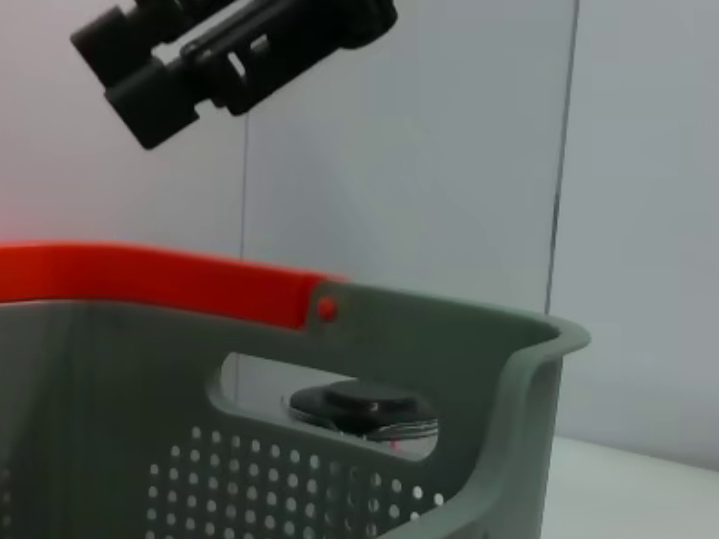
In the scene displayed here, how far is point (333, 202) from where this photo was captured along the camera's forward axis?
652mm

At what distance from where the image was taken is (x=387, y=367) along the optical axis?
41.6 centimetres

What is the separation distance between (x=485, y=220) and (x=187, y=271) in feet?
1.293

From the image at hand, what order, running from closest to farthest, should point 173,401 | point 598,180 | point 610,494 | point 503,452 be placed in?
point 503,452, point 173,401, point 610,494, point 598,180

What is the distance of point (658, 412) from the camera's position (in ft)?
2.847

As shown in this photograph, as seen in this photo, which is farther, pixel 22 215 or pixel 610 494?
pixel 610 494

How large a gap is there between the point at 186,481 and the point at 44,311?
9.2cm

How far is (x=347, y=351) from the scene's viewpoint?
0.428 m

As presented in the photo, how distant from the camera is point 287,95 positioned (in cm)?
60.6

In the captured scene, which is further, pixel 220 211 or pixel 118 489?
pixel 220 211

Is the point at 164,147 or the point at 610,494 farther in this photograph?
the point at 610,494

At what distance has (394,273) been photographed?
2.354ft

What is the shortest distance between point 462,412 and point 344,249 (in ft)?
0.923

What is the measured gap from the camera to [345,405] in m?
0.530

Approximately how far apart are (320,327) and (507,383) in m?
0.148

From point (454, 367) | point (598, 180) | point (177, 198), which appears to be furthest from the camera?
point (598, 180)

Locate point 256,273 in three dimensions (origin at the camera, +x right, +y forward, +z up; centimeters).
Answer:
(-4.1, 45.1, -0.2)

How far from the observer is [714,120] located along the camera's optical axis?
827mm

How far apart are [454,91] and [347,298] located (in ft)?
1.174

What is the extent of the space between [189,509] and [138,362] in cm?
6.6

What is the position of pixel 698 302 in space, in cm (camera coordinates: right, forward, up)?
(26.3, 84.5, -2.5)

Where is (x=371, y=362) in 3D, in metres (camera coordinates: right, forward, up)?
(0.004, 0.421, -0.035)

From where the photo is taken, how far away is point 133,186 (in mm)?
523
